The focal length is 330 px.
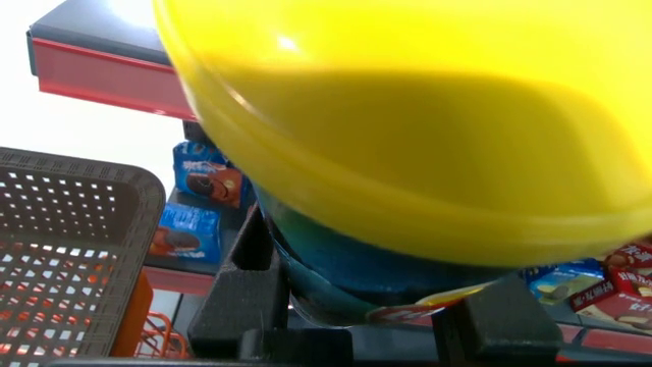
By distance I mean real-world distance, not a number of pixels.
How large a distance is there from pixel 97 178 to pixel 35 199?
0.05 metres

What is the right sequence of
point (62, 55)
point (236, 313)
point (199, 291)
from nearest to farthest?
1. point (236, 313)
2. point (62, 55)
3. point (199, 291)

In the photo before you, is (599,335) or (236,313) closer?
(236,313)

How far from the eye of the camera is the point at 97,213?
258 millimetres

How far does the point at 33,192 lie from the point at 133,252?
0.09 metres

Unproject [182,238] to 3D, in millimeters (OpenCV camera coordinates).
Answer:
(-219, 72, 500)

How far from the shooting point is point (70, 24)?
0.24 meters

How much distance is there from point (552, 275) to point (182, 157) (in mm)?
719

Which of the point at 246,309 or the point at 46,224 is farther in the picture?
the point at 46,224

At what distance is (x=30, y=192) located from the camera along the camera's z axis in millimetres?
243

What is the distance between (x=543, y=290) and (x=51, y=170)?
806mm

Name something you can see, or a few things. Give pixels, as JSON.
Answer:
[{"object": "brown cart basket", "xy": [61, 254]}]

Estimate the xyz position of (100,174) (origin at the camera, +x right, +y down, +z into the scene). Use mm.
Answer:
(-171, -11, 247)

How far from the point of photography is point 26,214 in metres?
0.25

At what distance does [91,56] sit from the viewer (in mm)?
240

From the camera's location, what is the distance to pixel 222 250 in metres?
0.56

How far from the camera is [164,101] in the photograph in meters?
0.26

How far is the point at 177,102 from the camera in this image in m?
0.26
